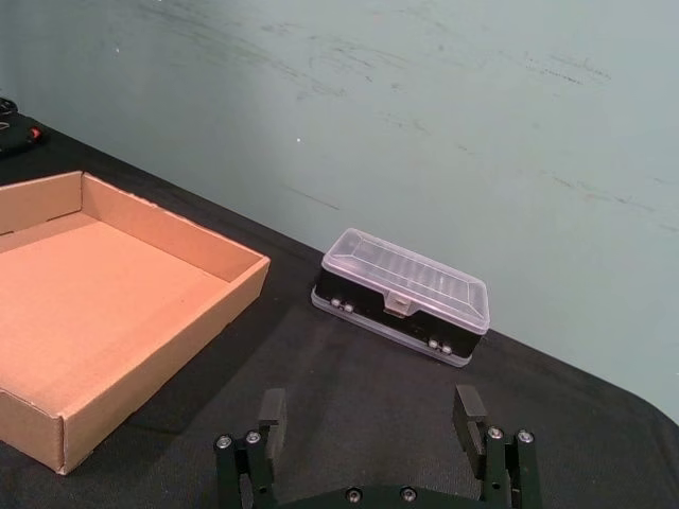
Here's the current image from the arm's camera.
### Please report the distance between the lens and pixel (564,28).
In this image, the depth of pixel (564,28) is roughly 21.5 in.

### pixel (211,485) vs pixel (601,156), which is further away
Depth comparison of pixel (211,485) and pixel (601,156): the farther is pixel (601,156).

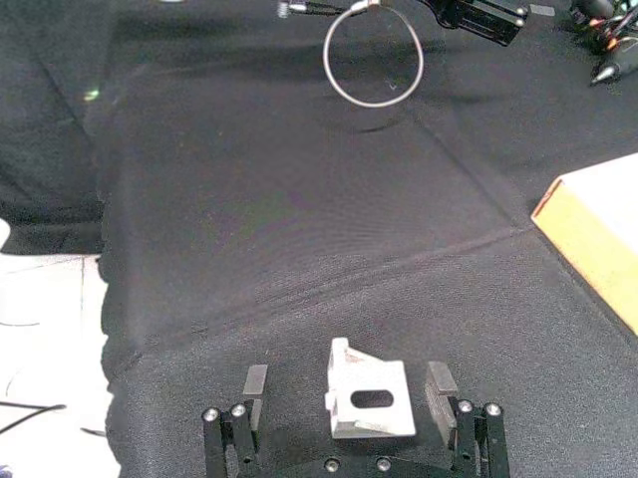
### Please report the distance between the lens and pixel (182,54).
In this image, the depth of pixel (182,54) is roughly 15.1 in.

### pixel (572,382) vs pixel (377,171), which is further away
Depth comparison of pixel (572,382) and pixel (377,171): the farther is pixel (377,171).

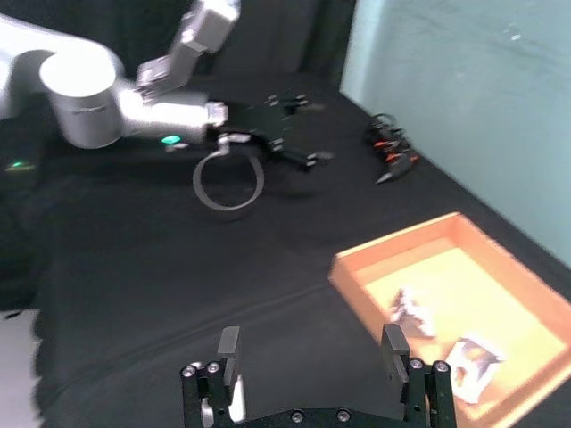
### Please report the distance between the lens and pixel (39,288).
In this image, the depth of pixel (39,288) is roughly 13.7 in.

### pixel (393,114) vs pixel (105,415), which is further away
Depth comparison of pixel (393,114) and pixel (105,415): the farther is pixel (393,114).

